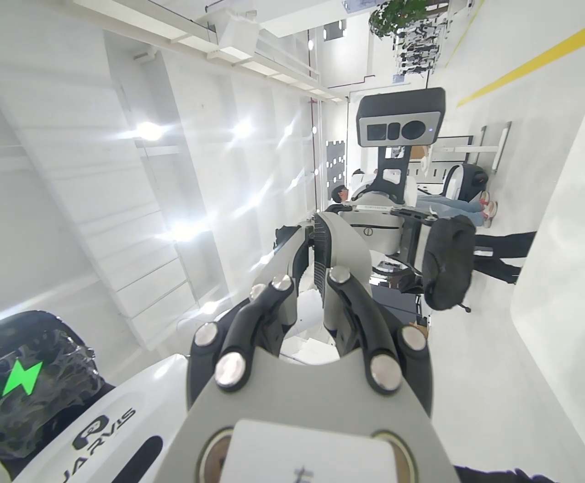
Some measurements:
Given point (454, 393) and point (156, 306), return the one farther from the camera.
I'd go with point (156, 306).

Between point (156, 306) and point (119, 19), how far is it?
Roughly 15.8 ft.

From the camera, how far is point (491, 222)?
Around 6.9 ft.

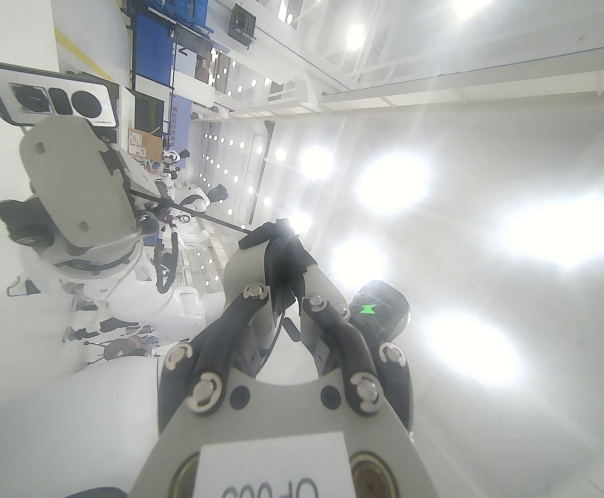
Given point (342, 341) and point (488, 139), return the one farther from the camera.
I'd go with point (488, 139).

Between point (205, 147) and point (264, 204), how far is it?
Roughly 8.5 ft.

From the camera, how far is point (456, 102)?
Around 10.2 ft.

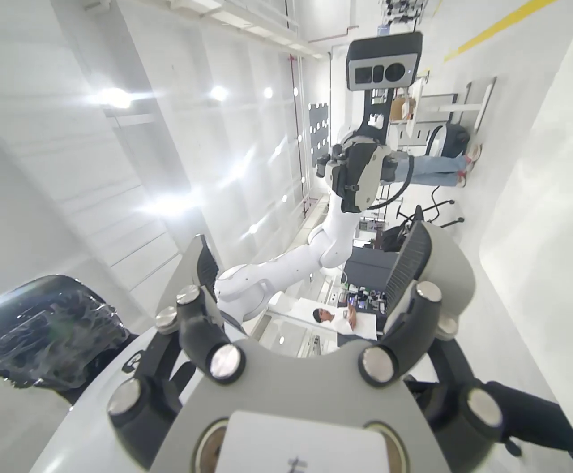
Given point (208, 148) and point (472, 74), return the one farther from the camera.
I'd go with point (208, 148).

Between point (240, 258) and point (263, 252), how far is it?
Roughly 3.1 ft.

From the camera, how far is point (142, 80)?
Around 11.9 ft.

